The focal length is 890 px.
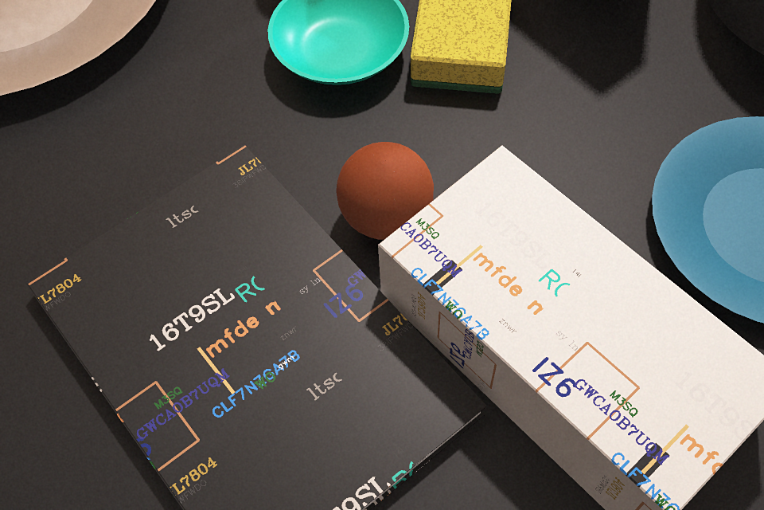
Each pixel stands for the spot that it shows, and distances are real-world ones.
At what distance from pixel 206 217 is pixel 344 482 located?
0.181 m

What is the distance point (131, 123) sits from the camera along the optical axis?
0.585 metres

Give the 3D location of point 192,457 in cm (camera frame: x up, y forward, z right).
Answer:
(-10.4, 45.7, -9.7)

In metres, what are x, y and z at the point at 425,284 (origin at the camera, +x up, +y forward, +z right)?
(-0.015, 0.453, 0.022)

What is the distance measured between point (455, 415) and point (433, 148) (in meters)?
0.184

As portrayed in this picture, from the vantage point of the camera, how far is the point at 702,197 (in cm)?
53.7

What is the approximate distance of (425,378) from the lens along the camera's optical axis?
1.558 ft

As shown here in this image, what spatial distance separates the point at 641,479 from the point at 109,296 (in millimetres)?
301

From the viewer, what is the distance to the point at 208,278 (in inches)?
20.04

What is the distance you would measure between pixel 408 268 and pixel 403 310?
1.96 inches

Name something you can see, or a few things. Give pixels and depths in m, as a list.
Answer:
- ball (383, 188): 0.490 m

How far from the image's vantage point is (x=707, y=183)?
21.30 inches

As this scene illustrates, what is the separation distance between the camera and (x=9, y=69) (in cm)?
59.5

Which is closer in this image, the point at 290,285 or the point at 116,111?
the point at 290,285

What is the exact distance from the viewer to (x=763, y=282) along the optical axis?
508mm

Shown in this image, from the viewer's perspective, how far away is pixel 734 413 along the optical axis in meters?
0.414

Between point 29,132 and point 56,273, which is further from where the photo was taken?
point 29,132

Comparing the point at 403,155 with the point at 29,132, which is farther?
the point at 29,132
